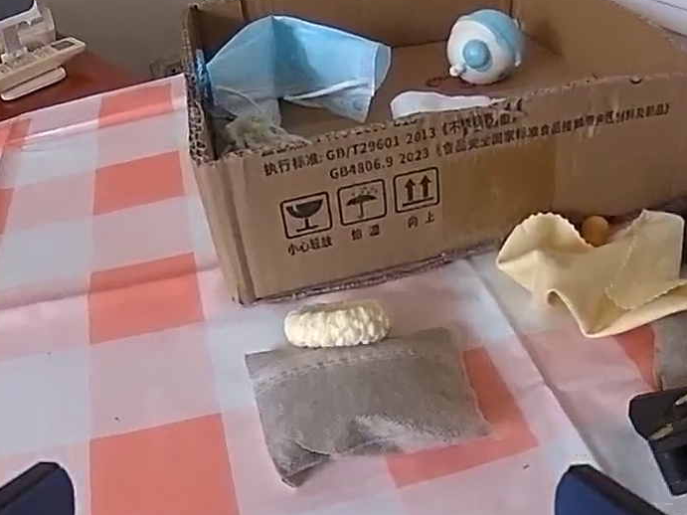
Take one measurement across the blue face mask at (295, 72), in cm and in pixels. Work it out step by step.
True size ≈ 9.5 cm
Opposite edges: (211, 59), (378, 85)
Size in the image = √((378 − 211)² + (85 − 59)²) = 169 px
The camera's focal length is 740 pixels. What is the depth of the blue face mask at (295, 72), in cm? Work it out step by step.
Distance from the camera = focal length × true size ÷ size in the image = 740 × 9.5 ÷ 169 = 41.6 cm
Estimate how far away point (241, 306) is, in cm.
34.2
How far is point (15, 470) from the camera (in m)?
0.278
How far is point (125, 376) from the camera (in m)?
0.315
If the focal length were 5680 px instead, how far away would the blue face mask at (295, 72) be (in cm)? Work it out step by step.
Distance from the camera = focal length × true size ÷ size in the image = 5680 × 9.5 ÷ 169 = 319.3 cm
